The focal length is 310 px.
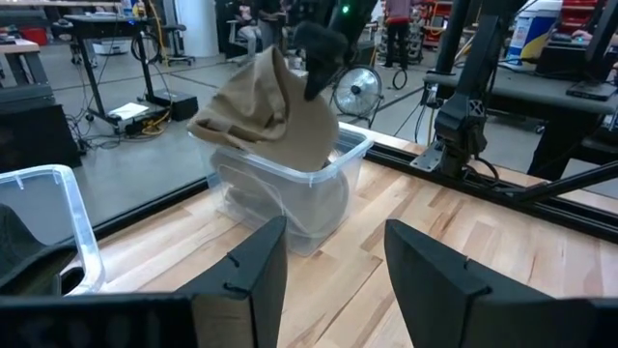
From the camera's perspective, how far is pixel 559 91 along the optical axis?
2.758 ft

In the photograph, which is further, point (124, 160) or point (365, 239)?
point (124, 160)

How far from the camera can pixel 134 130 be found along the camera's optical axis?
3.10 m

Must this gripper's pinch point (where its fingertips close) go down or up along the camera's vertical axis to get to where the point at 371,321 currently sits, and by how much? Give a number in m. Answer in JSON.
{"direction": "down", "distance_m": 0.163}

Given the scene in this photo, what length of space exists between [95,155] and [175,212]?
100.71 inches

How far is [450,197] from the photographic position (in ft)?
2.15

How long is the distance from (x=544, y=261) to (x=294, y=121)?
1.498ft

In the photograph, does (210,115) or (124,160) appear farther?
(124,160)

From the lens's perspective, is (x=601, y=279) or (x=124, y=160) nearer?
(x=601, y=279)

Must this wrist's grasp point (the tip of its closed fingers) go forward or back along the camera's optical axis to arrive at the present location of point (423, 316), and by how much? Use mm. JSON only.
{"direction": "back", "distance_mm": 31}

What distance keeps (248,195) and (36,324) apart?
46.9 centimetres

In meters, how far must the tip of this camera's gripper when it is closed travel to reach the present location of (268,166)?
0.32

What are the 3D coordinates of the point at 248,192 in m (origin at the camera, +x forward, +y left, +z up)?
(0.496, 0.100, -0.025)

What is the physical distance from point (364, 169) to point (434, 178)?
0.513 ft

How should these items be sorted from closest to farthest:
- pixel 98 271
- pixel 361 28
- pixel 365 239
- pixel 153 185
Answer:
pixel 98 271 < pixel 361 28 < pixel 365 239 < pixel 153 185

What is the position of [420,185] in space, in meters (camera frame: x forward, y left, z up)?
(0.692, -0.241, -0.018)

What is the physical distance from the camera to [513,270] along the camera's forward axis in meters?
0.48

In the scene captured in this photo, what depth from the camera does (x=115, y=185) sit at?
2.20 metres

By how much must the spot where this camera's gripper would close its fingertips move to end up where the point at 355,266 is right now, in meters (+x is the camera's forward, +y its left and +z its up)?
(0.364, -0.057, -0.116)

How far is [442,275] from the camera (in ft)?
0.23

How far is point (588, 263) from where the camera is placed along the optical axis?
48.9 cm

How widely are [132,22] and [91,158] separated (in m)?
1.35

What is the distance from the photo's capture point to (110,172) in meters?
2.34

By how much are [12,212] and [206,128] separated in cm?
25.0

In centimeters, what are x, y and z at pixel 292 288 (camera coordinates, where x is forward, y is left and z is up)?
(42.7, 2.7, -15.3)

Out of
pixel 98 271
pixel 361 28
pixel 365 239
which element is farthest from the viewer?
pixel 365 239

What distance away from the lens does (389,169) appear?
2.468ft
